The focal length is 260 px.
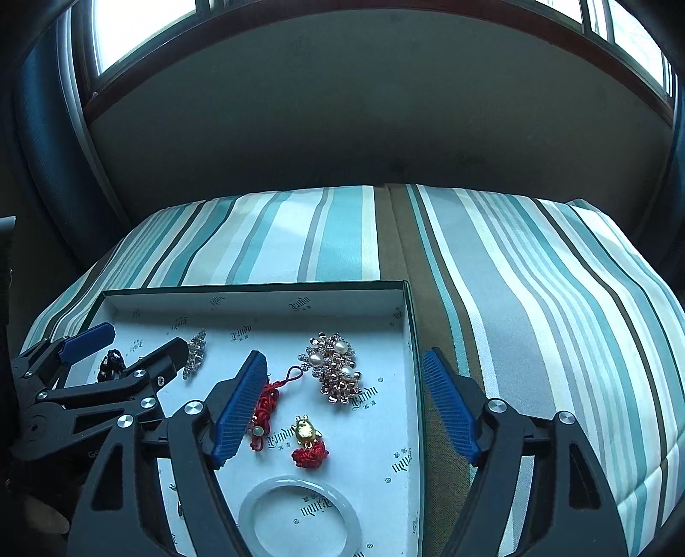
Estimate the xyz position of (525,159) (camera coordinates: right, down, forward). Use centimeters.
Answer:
(45.9, -32.4, 49.0)

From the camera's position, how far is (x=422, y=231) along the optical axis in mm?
290

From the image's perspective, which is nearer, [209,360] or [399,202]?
[209,360]

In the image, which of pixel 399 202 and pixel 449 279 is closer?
pixel 449 279

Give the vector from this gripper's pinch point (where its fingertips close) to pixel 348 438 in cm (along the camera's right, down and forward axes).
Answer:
(0.1, 5.4, 0.9)

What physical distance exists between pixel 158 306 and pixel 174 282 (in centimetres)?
6.1

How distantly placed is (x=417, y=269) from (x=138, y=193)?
2.908 ft

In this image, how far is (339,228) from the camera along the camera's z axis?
292mm

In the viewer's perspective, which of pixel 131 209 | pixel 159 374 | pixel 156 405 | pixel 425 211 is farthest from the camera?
pixel 131 209

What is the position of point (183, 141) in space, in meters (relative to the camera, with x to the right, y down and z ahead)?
(-0.427, -0.384, 0.511)

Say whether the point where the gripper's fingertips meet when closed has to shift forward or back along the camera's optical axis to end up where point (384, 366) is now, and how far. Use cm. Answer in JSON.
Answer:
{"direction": "forward", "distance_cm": 4.0}

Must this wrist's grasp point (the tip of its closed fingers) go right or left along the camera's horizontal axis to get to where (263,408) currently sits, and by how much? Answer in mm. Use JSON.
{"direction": "left", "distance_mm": 52}

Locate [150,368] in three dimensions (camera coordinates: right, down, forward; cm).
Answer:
(-9.5, 4.0, 9.6)

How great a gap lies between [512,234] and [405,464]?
286 millimetres

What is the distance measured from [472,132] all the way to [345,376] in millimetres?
595

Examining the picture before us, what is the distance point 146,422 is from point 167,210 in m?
0.515

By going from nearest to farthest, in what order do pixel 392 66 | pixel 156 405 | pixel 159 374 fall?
pixel 156 405 → pixel 159 374 → pixel 392 66

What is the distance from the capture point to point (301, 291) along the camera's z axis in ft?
0.603

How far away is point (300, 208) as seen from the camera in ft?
1.064

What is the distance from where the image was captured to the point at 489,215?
11.90 inches

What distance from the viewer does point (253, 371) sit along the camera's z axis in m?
0.099

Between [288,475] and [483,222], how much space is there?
0.333m

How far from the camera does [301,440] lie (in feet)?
0.442

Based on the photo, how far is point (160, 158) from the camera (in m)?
0.540

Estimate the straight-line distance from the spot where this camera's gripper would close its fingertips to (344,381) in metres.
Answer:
0.032

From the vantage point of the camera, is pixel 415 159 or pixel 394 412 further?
pixel 415 159

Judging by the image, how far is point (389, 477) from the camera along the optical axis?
4.69 inches
